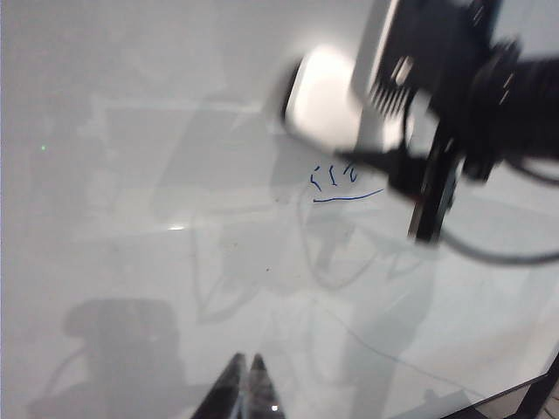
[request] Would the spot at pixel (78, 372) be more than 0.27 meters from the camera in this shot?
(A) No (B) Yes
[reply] B
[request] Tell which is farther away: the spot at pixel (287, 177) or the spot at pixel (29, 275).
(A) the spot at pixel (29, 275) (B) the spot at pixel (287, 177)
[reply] B
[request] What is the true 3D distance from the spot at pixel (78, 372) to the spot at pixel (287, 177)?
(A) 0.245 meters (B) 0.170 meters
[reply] A
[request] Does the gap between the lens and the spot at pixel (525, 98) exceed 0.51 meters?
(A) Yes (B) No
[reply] B
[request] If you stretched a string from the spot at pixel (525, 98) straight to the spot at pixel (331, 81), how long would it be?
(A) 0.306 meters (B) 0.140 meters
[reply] B
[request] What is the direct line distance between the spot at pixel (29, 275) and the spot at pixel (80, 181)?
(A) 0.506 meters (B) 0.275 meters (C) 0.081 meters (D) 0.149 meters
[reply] C
